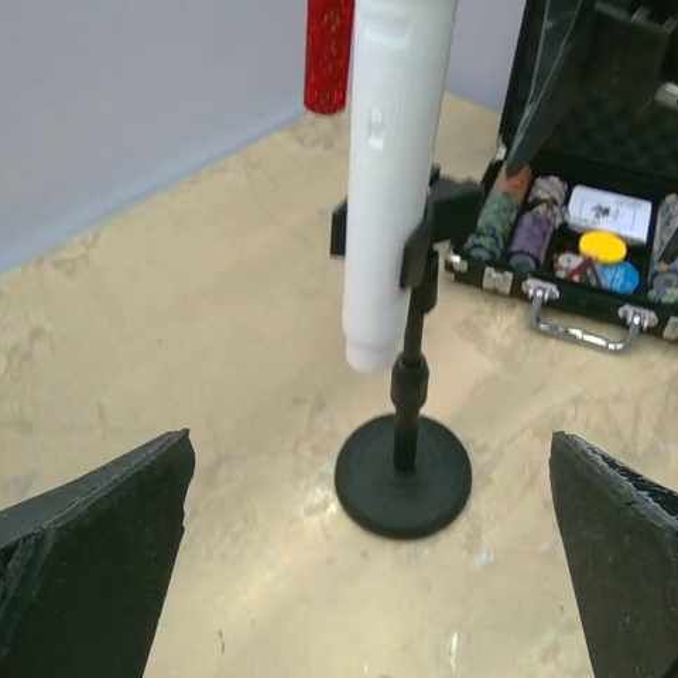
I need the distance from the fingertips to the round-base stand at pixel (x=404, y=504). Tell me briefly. Around 33.0 centimetres to the round-base stand at pixel (x=404, y=504).
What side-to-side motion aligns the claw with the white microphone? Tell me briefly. Approximately 0.9 centimetres right.
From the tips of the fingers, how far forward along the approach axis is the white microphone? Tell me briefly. 12.8 centimetres ahead.
